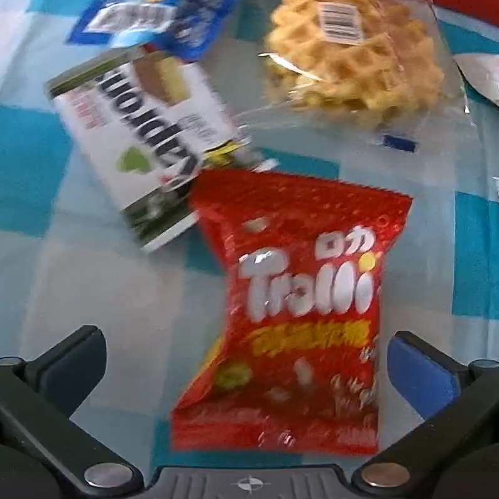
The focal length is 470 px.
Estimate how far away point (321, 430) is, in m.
0.15
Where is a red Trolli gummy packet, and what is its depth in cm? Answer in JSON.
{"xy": [287, 378], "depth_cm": 14.9}
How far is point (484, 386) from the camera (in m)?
0.08
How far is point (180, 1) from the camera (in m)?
0.19
